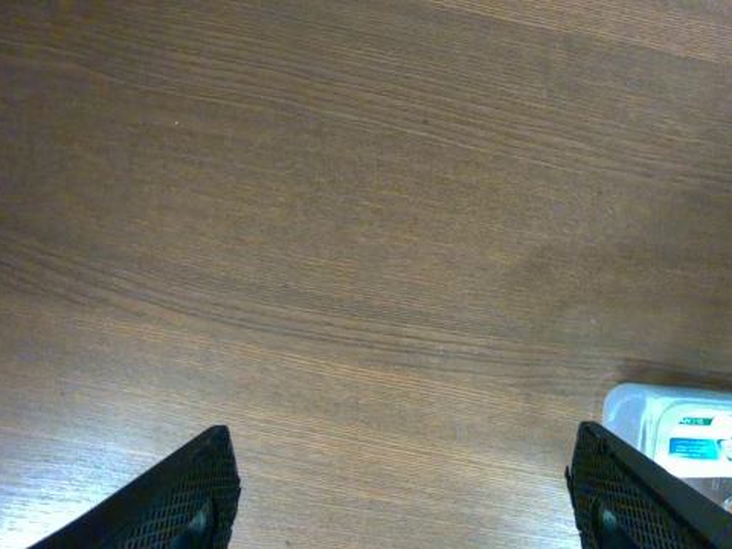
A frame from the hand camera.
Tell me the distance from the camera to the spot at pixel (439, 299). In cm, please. 37.2cm
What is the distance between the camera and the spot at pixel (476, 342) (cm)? 36.9cm
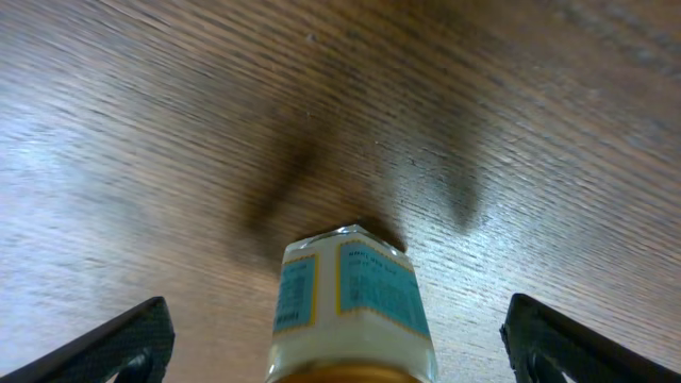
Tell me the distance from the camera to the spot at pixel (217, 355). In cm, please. 14.1cm
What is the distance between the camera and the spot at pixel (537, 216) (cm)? 10.2cm
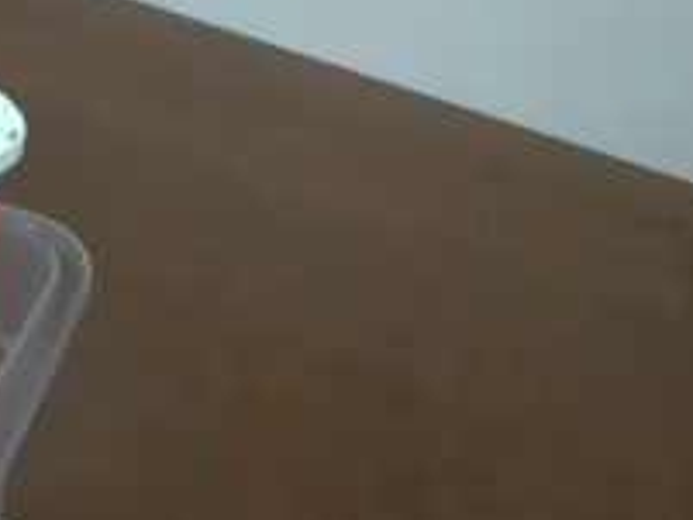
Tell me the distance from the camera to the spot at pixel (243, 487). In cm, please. 34.8cm
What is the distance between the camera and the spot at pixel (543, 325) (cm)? 47.1cm
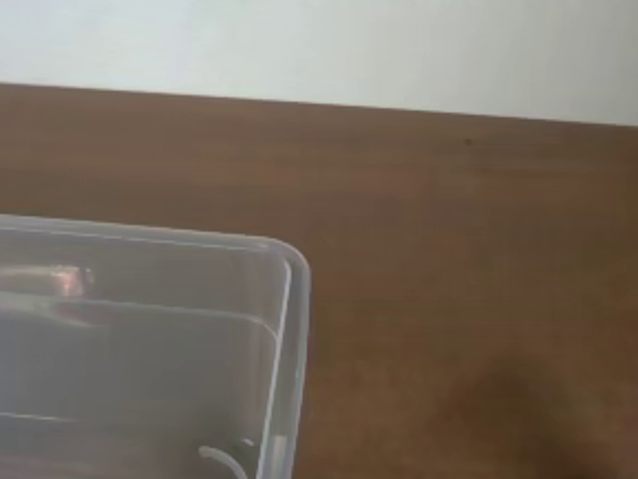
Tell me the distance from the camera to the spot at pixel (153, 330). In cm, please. 28.7cm
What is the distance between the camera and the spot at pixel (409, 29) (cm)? 58.7cm
